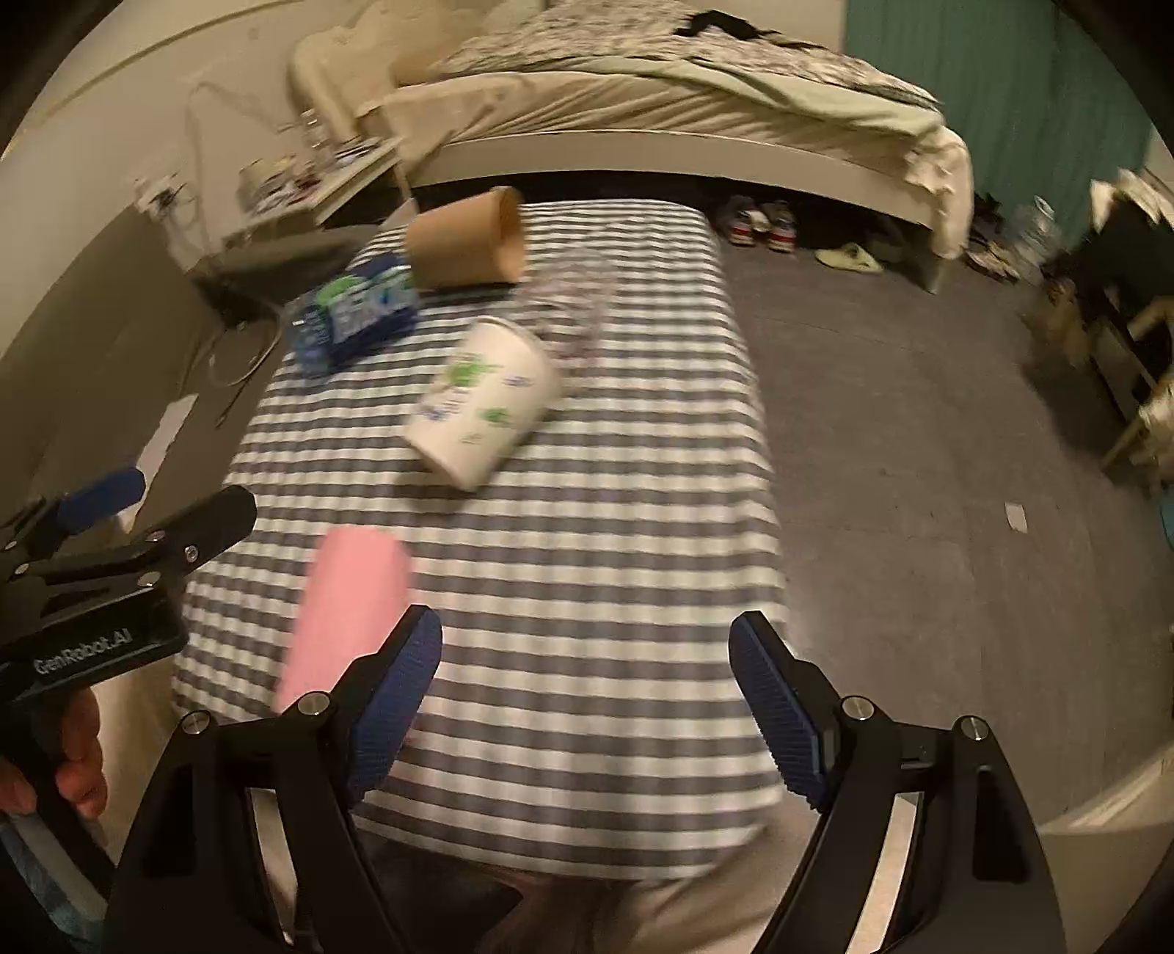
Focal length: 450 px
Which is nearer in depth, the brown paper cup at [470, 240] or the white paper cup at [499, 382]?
The white paper cup, by the look of it.
